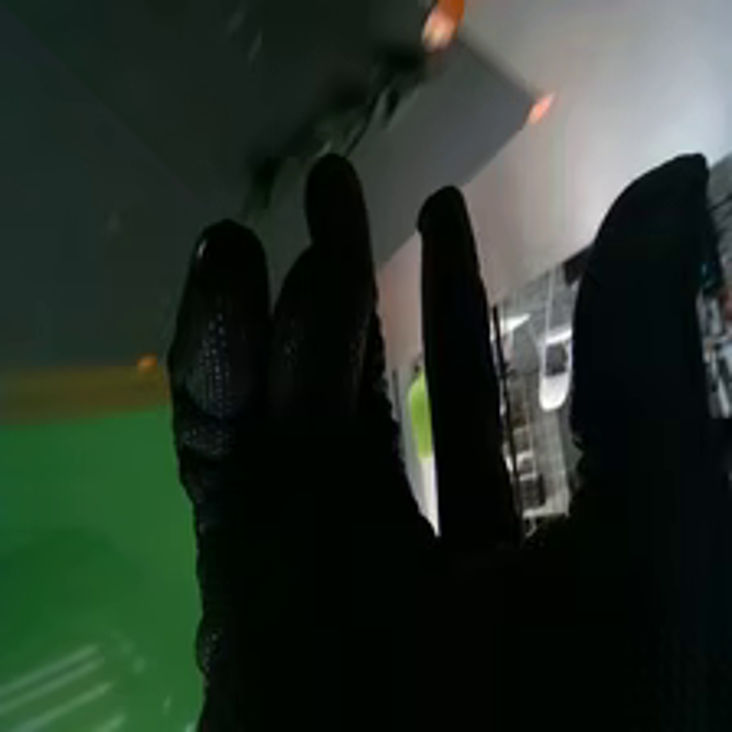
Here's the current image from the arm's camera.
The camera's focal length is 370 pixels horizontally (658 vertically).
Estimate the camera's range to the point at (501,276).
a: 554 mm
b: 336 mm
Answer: b: 336 mm
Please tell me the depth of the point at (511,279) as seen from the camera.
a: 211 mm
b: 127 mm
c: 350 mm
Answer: c: 350 mm
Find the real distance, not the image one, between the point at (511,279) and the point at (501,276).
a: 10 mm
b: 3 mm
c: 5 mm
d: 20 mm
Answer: d: 20 mm
